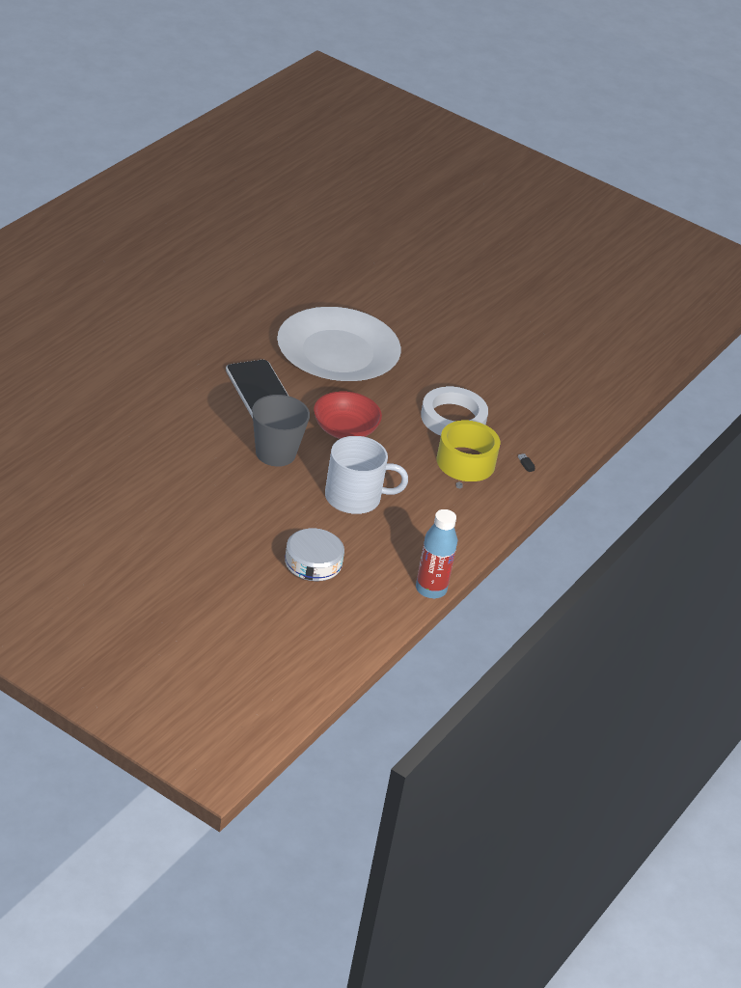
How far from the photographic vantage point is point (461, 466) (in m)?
3.174

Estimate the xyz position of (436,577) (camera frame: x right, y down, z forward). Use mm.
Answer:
(96, 121, 2949)

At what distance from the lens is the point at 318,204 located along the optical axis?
3.747 meters

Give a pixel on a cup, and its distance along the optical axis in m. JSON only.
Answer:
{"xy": [279, 428], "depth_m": 3.190}

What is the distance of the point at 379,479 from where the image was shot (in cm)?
307.4

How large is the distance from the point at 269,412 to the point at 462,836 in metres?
0.813

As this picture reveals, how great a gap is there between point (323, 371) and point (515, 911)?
0.919 meters

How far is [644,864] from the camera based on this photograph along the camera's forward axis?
386.2 cm

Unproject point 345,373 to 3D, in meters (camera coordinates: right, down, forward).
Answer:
(-0.041, -0.198, 3.351)

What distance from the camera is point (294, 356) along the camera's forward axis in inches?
132.22

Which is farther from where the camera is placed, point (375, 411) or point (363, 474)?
point (375, 411)

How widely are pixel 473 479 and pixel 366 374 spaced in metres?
0.286

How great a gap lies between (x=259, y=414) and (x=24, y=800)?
104.6 centimetres

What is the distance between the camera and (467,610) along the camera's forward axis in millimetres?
4333

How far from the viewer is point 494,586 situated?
440.3 centimetres

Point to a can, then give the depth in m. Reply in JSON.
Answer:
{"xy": [315, 554], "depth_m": 2.963}

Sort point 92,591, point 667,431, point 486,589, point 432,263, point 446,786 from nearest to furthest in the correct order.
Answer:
point 446,786, point 92,591, point 432,263, point 486,589, point 667,431

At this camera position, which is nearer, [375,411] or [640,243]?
[375,411]

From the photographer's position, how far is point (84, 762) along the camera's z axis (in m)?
3.872
